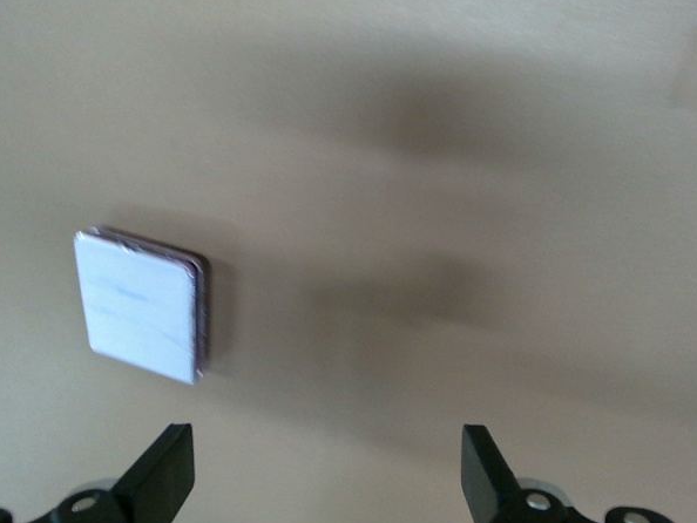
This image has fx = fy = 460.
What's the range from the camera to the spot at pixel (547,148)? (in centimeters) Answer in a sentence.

Relative to the camera, the spot at pixel (547,148) sits at a depth of 19.0 cm.

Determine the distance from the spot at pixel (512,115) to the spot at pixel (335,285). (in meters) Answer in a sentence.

The distance separating the spot at pixel (512,115) and the spot at pixel (335,285) is roughly 0.120 m.

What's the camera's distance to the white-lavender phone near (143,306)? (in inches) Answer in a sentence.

The white-lavender phone near (143,306) lies at roughly 10.6 in from the camera.

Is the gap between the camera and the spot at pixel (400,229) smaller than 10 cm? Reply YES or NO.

NO

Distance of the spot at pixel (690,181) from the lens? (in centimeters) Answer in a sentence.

The spot at pixel (690,181) has a depth from the camera of 18.3 cm.

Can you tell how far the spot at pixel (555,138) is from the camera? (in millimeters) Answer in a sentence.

The distance from the camera to the spot at pixel (555,138) is 187 mm.

